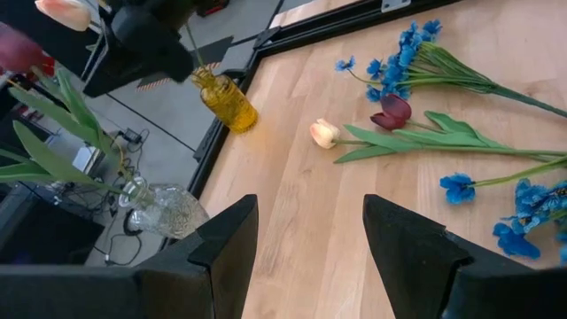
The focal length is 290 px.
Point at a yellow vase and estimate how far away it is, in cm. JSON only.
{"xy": [229, 100], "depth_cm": 49.8}
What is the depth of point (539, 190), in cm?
23.4
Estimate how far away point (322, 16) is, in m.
0.610
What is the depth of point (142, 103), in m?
3.238
